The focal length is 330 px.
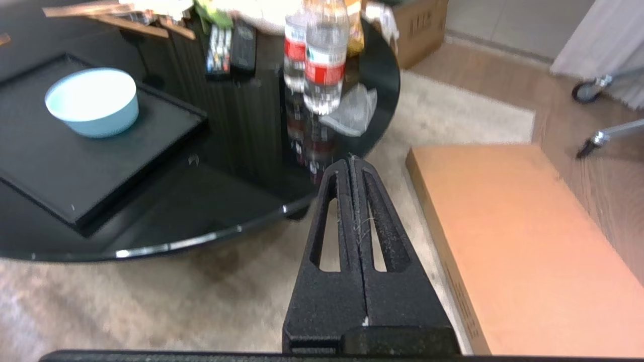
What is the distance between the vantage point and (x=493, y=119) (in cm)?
125.6

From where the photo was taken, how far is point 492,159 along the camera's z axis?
1.021 metres

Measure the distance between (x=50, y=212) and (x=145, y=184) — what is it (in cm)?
10.9

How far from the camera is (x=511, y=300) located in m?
0.742

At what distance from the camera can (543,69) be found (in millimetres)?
1535

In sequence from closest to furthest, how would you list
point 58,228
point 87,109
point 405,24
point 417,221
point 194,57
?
point 58,228 < point 87,109 < point 194,57 < point 417,221 < point 405,24

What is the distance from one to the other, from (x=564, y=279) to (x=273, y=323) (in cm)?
70.3

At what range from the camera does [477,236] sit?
840 millimetres

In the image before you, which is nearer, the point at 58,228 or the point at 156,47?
the point at 58,228

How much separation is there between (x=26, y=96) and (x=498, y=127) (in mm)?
1353

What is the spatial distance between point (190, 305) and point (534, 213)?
0.930 meters

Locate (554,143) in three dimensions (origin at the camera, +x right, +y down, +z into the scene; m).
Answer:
(0.866, -0.153, 1.215)

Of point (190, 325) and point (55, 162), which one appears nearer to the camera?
point (55, 162)

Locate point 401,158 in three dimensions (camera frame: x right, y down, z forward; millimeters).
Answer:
(256, -82, 1078)

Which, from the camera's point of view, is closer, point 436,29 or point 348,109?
point 348,109

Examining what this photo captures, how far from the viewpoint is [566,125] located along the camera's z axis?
128.3 cm

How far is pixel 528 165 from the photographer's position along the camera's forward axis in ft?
3.312

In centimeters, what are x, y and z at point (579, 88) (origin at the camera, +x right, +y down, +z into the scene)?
(108.0, -40.4, 136.2)

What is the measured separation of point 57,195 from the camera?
15.82 inches

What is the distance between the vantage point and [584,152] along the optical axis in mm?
1148

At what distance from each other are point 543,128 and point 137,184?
1.397 metres

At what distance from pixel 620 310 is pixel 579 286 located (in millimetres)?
83

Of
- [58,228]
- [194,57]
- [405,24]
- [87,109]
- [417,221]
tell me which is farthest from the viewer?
[405,24]
